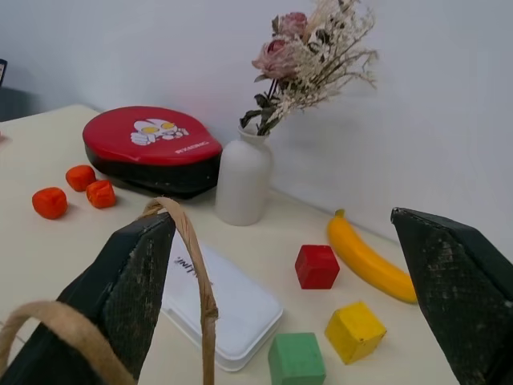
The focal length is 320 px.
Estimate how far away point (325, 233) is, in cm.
52.8
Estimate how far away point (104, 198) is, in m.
0.460
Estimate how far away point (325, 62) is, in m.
0.349
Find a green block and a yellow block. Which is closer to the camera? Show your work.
Green block: at (296, 364), depth ≈ 28.0 cm
Yellow block: at (355, 332), depth ≈ 32.0 cm
Comparison: 28.0 < 32.0
Closer to the camera: green block
